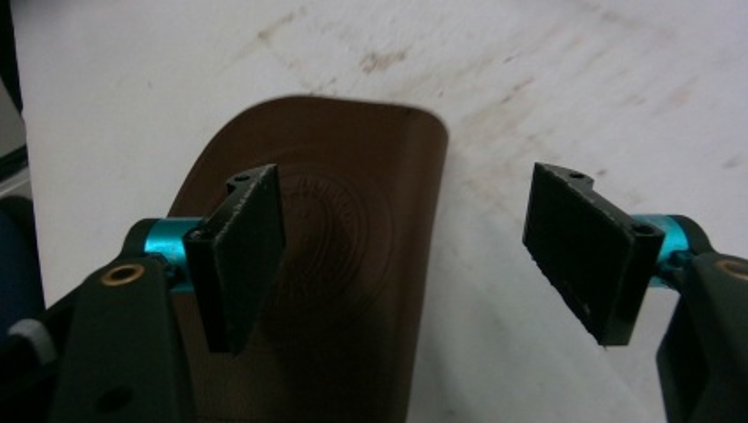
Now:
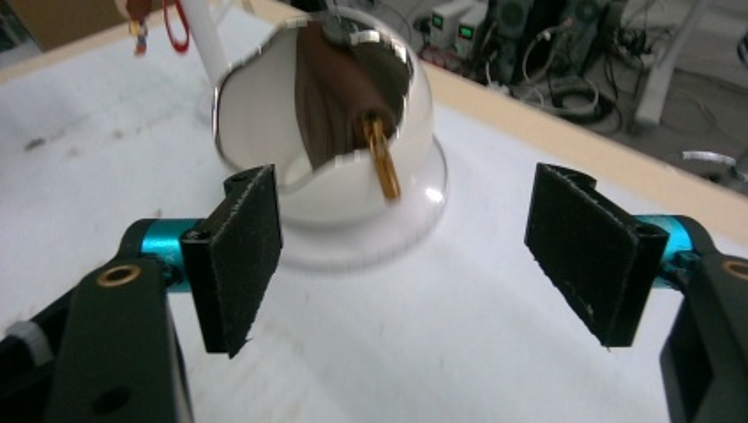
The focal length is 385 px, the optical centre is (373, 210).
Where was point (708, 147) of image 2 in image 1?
out of view
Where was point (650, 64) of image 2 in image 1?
out of view
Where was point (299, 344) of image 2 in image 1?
[665, 31]
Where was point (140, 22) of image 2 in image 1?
out of view
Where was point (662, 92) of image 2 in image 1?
out of view
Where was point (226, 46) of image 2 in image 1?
out of view
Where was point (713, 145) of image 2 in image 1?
out of view
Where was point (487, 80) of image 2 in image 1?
out of view
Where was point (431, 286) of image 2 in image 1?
out of view
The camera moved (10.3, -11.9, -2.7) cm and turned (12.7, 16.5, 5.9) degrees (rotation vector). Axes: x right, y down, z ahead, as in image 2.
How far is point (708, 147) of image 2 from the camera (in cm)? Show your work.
Same point in image 1: out of view, so can't triangulate
Depth ≈ 121.6 cm
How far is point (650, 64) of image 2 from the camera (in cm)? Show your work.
Same point in image 1: out of view, so can't triangulate
Depth ≈ 149.7 cm
